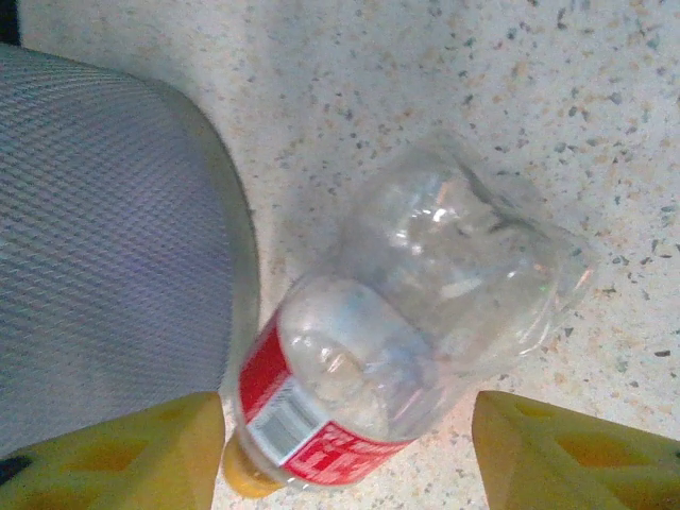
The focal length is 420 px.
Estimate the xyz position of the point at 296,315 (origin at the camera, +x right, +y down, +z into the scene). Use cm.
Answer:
(-1.2, 1.5, 11.2)

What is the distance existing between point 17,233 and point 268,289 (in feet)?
0.34

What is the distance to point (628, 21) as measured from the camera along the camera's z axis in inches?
4.16

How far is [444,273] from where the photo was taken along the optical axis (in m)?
0.13

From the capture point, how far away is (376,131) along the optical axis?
6.07 inches

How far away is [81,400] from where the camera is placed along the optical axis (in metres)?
0.14

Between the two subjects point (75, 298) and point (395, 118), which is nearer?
point (75, 298)

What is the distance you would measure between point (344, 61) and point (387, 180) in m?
0.05

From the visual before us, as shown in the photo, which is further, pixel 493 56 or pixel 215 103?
pixel 215 103

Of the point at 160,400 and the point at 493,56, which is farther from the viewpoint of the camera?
the point at 160,400

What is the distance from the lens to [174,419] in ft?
0.25

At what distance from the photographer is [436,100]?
5.47 inches

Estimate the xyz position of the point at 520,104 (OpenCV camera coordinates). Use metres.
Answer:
(0.054, -0.046, 0.124)

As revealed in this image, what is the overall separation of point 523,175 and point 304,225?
92mm

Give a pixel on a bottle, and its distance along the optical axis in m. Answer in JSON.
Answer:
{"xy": [425, 299], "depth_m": 0.130}

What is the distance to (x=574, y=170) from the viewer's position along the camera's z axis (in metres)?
0.12

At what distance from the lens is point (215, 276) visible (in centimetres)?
18.2

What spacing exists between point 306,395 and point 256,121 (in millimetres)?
132

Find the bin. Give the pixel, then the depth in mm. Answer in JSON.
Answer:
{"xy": [105, 235], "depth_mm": 140}
